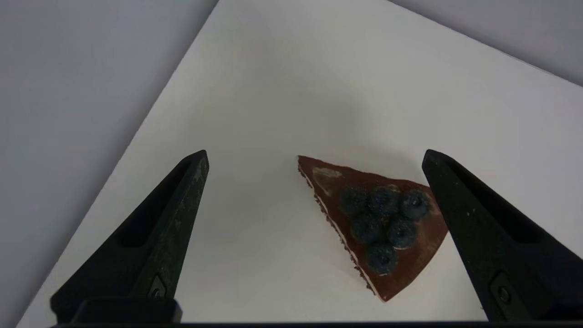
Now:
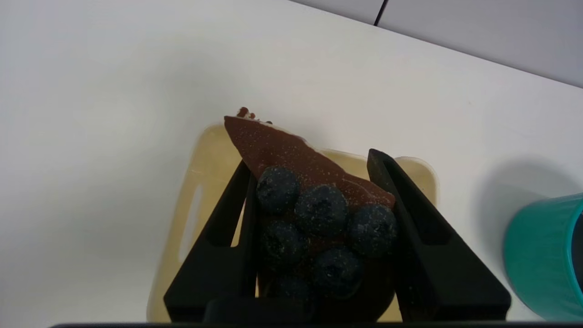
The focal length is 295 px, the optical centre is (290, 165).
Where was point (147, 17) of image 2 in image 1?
[404, 101]
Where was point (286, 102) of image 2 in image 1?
out of view
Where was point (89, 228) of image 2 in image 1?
out of view
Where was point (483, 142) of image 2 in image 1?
out of view
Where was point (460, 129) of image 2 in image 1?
out of view
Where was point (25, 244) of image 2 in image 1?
out of view
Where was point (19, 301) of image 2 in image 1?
out of view
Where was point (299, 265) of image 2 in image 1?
moved
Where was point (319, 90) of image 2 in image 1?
out of view
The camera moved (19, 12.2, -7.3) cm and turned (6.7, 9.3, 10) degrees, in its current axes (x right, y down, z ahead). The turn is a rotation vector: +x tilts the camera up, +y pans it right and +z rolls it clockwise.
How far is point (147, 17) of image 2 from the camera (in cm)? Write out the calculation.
Same point in image 1: (404, 101)
Lens distortion: small
With the camera's turn undone = (404, 101) rotated by (-6.7, -9.3, -10) degrees = (341, 125)
Disparity in x = 341 − 147 = 194 px
Pixels from centre = 341 − 290 = 51 px
Depth = (focal length × move right − pixels from centre × move ahead) / disparity = (295 × 19 − 51 × (-7.3)) / 194 = (5605 − (-372.3)) / 194 = 5977.3 / 194 = 30.8 cm
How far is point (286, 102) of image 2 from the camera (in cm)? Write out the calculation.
Same point in image 1: out of view, so can't triangulate
Depth ≈ 28.6 cm
